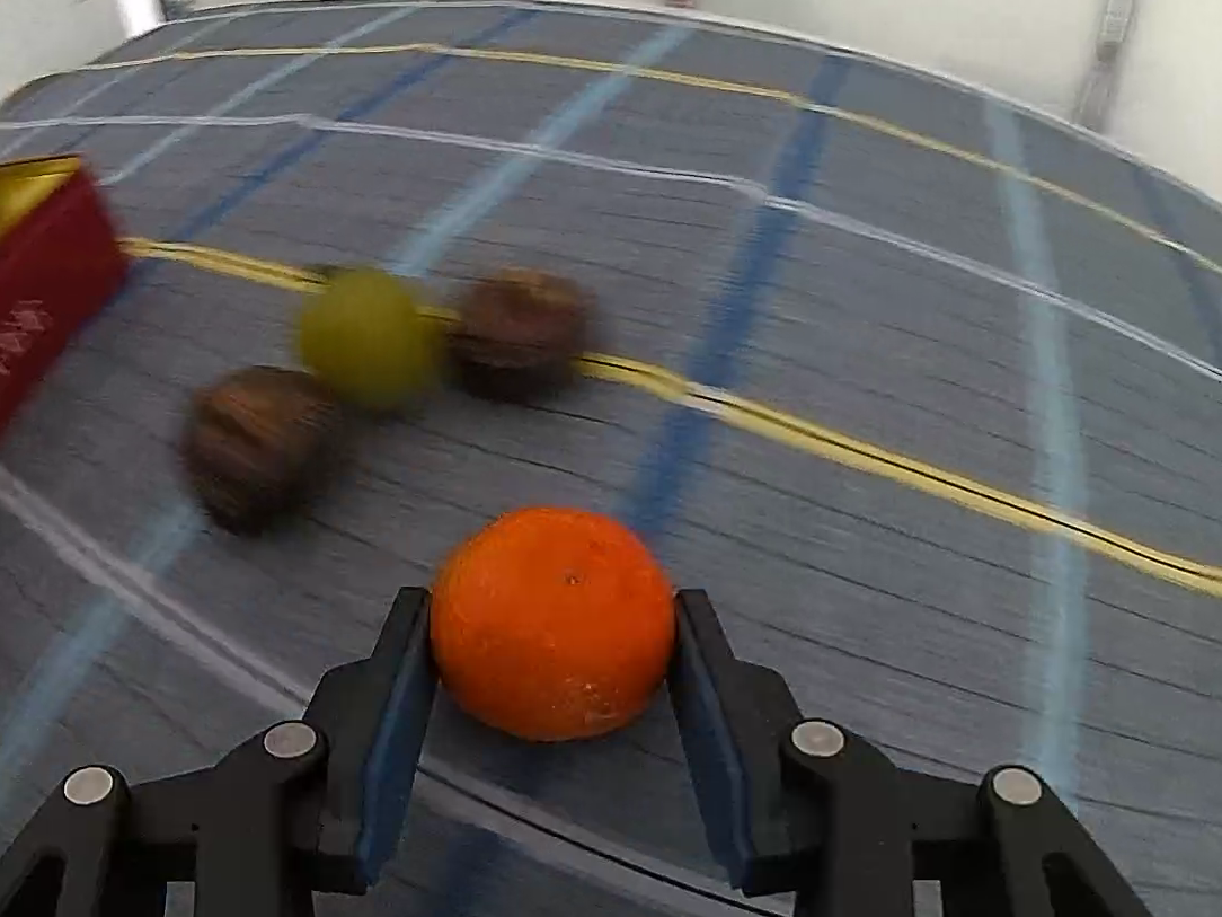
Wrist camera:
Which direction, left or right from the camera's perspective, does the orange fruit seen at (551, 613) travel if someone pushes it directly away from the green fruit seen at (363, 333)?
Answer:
right
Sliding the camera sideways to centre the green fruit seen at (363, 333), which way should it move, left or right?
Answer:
left
